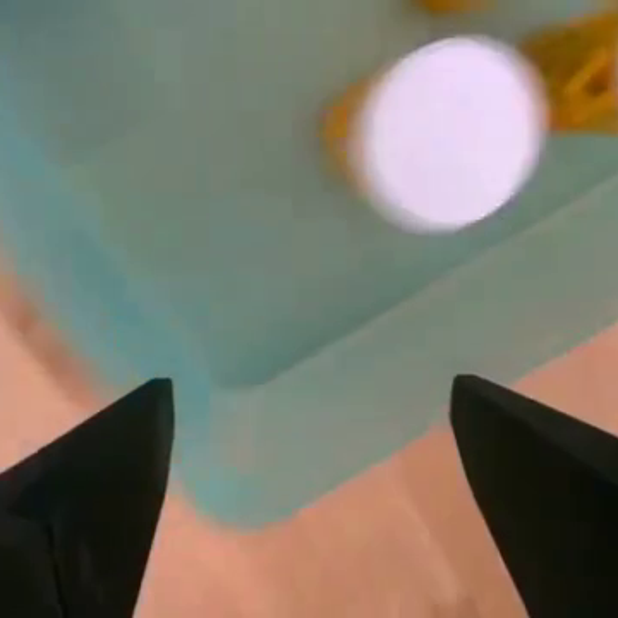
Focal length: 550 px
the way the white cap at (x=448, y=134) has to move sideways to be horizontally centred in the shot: left.
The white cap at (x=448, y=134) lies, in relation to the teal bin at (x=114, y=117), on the right side of it in the image.
